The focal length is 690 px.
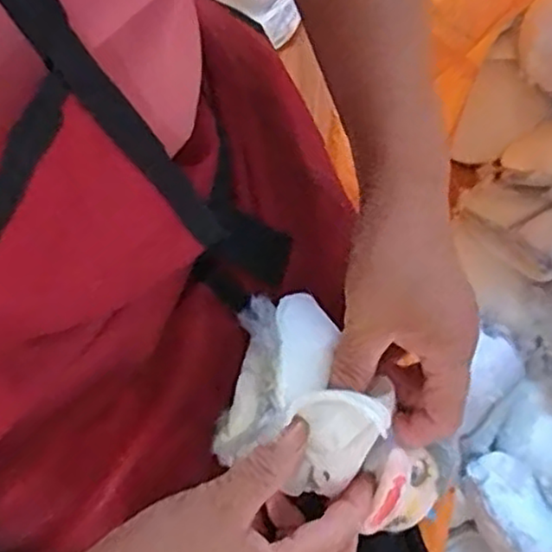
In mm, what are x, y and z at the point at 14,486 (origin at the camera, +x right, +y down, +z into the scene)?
(-131, 105, 374)

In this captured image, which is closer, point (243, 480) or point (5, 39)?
point (5, 39)

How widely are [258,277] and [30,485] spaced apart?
0.156m

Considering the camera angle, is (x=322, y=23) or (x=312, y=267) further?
(x=312, y=267)

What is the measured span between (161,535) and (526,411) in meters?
0.520

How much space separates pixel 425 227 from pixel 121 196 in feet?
0.535

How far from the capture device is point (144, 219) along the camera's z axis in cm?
26.8

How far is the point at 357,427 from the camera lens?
35.5cm

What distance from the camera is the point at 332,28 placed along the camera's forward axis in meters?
0.368

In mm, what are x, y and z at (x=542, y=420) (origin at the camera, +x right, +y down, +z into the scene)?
(281, 151, 727)

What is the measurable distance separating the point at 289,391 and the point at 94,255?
0.137 m

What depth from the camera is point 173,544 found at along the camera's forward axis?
1.044ft

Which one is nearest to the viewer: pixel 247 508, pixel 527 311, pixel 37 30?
pixel 37 30

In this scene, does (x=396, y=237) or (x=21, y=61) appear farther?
(x=396, y=237)

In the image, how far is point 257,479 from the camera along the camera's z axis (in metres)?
0.347

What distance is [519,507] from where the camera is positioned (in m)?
0.621

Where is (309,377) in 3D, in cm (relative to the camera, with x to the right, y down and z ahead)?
(1.8, 5.1, 35.8)

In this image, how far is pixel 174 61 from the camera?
28.4 centimetres

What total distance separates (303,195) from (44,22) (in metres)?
0.243

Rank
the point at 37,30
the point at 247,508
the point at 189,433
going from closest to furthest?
1. the point at 37,30
2. the point at 247,508
3. the point at 189,433

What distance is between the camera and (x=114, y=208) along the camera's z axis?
24.9cm

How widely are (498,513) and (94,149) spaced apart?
528mm

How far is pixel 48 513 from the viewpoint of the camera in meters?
0.382
